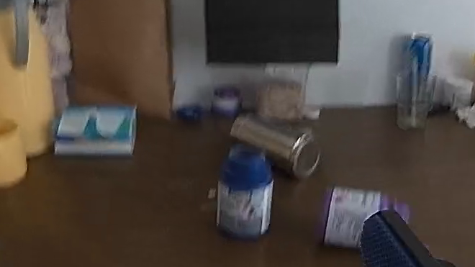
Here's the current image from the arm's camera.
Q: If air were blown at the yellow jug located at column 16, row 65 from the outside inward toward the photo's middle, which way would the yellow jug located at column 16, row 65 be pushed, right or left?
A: Right
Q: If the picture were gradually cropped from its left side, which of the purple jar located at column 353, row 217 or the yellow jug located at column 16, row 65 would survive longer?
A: The purple jar
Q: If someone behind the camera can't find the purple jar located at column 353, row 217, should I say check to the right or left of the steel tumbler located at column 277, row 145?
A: Right
